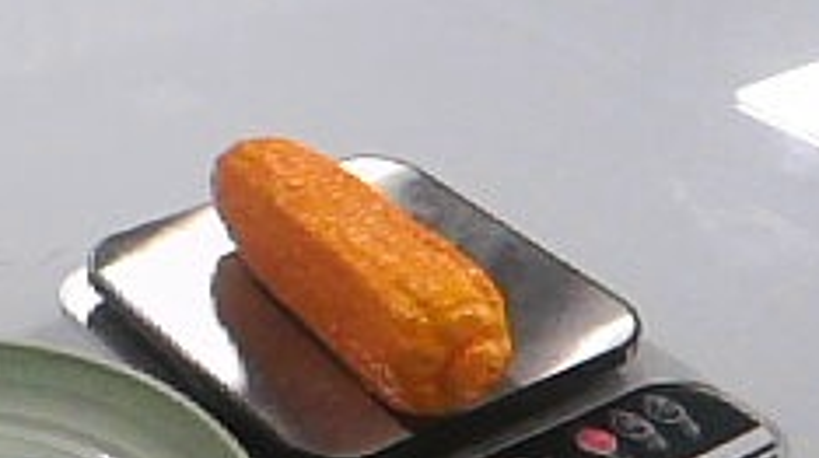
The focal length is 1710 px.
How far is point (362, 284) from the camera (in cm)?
49.0
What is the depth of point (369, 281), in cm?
48.9
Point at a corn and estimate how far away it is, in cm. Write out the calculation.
Location: (400, 302)
Edges: (304, 325), (410, 218)
Span in the image = √((410 − 304)² + (325 − 218)²) = 151 px
Physical span ≈ 4.5 cm
Depth = focal length × physical span ÷ span in the image = 1710 × 4.5 ÷ 151 = 51.0 cm
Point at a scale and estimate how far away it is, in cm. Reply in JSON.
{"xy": [603, 442], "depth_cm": 50.4}
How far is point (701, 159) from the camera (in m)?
0.72
